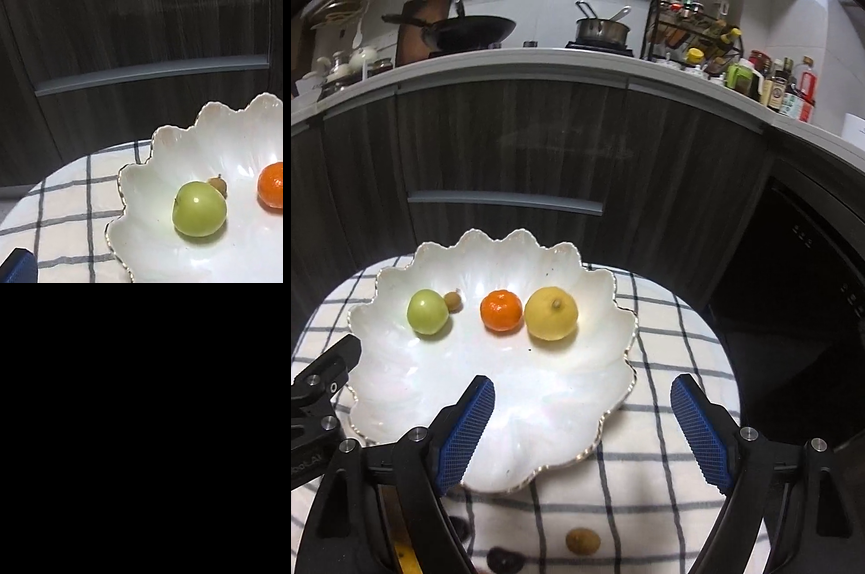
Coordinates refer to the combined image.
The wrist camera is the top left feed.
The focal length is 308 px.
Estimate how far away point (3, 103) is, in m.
0.745
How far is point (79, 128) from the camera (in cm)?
80.7
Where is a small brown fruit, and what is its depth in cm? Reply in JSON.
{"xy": [217, 184], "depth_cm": 28.4}
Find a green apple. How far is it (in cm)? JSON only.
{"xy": [200, 209], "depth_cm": 25.1}
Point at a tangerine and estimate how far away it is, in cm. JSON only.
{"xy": [281, 184], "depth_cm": 26.6}
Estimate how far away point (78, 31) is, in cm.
62.8
